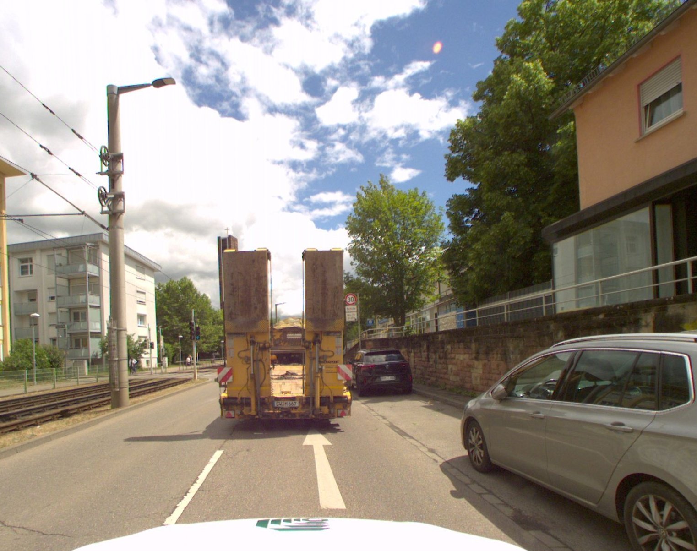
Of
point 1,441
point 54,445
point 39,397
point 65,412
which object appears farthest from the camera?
point 39,397

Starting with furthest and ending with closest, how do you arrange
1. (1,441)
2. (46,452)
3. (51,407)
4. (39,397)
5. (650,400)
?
(39,397) → (51,407) → (1,441) → (46,452) → (650,400)

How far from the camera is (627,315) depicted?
22.7 ft

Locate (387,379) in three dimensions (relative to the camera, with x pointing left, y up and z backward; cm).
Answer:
(-115, -329, -1411)

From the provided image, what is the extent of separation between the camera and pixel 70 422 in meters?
9.49

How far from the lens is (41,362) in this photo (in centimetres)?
2430

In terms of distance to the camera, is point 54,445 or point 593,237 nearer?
point 54,445

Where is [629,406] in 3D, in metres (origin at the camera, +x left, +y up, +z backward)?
(-1.94, -0.94, -3.33)

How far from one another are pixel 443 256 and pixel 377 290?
5.11 metres

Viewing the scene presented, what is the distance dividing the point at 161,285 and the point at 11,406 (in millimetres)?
53881

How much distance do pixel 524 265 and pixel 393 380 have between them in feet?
21.1

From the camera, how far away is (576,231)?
13366 millimetres

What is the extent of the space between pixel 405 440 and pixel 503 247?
10650 mm

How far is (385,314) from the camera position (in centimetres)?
2576

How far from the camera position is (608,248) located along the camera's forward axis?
40.1 feet

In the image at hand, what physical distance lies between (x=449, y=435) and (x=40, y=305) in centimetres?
4934

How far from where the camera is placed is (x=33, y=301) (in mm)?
46576

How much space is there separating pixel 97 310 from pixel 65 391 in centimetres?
2537

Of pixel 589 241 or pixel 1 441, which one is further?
pixel 589 241

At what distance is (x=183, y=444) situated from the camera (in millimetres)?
6921

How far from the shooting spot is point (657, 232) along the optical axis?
36.2 feet

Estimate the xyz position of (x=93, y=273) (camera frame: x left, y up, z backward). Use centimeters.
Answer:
(2567, 29, -4196)
